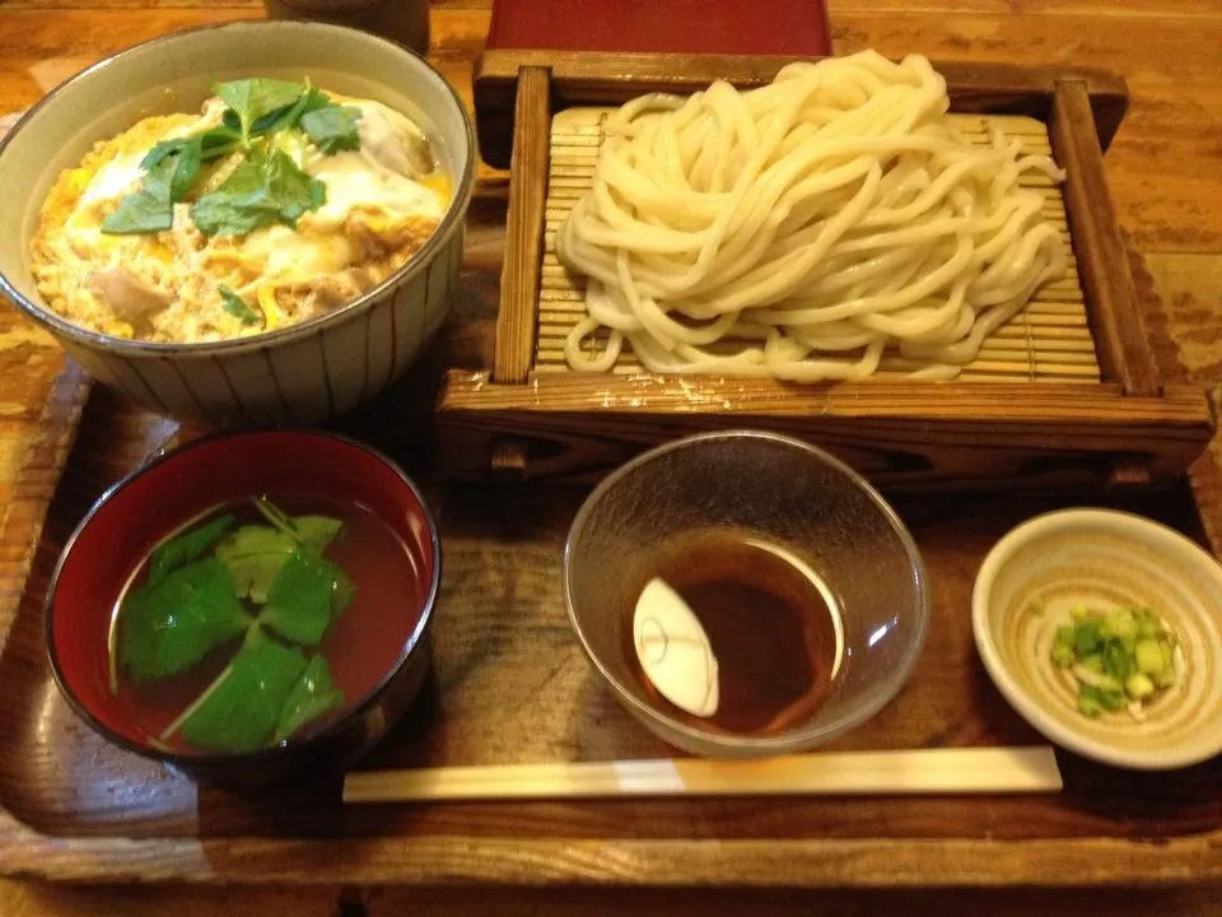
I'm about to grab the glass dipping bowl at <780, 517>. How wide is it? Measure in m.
Roughly 0.107 m.

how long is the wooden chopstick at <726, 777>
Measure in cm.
That's around 19.9 cm.

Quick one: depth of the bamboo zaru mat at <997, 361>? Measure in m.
Roughly 0.457 m from the viewpoint.

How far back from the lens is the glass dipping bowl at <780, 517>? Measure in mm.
437 mm.

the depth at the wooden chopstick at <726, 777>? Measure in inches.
The depth is 15.8 in.

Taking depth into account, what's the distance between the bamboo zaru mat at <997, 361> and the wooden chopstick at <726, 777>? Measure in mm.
It comes to 160 mm.

